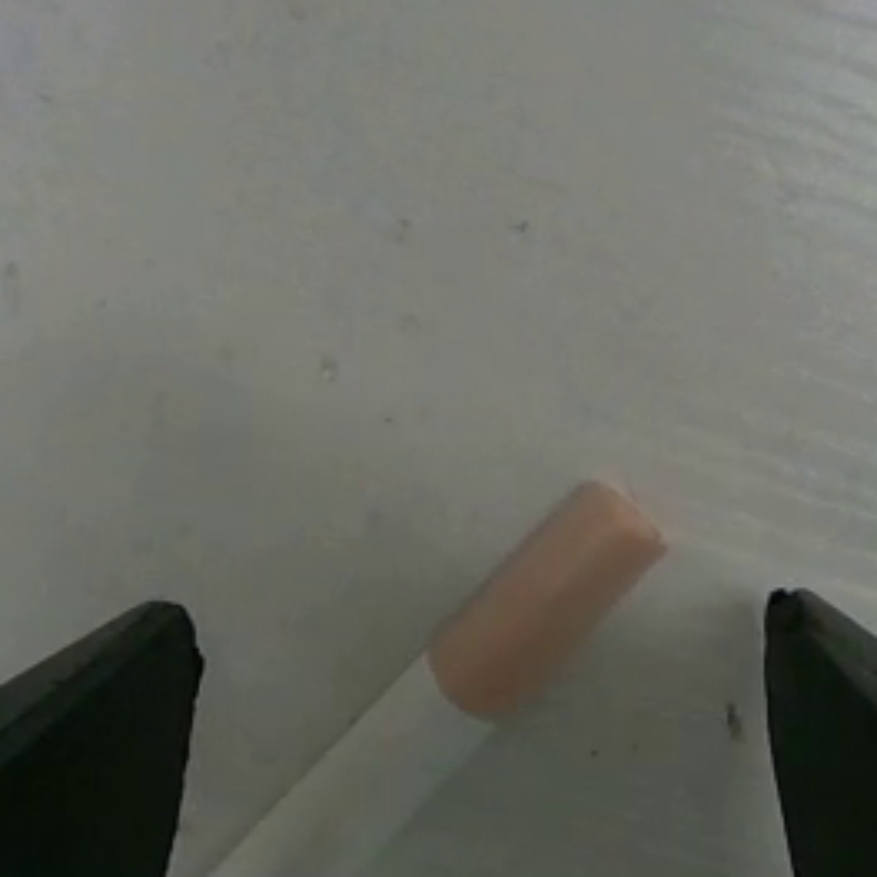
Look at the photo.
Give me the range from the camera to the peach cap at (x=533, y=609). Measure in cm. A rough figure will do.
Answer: About 16 centimetres.
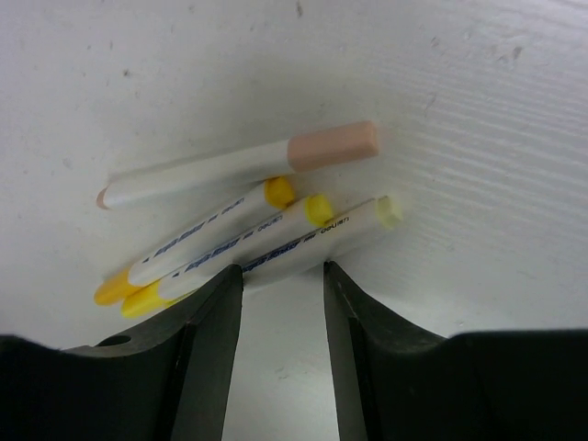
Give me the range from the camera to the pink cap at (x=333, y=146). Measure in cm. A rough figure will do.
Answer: About 12 centimetres.
